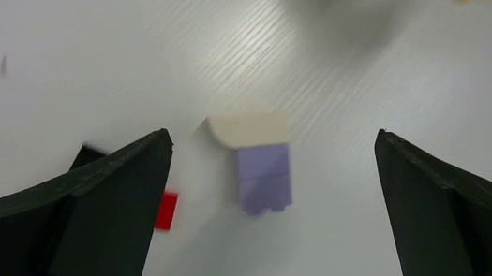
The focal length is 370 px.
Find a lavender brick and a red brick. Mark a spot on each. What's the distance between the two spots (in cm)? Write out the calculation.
Lavender brick: pixel (263, 181), depth ≈ 22.7 cm
Red brick: pixel (167, 210), depth ≈ 23.4 cm
Offset in the image plane ≈ 6.6 cm
Depth offset = 23.4 − 22.7 = 0.7 cm
Straight-line distance = √(offset in the image plane² + depth offset²) = √(6.6² + 0.7²) = 6.6 cm
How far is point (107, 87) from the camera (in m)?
0.235
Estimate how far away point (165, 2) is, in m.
0.246
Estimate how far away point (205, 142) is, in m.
0.250
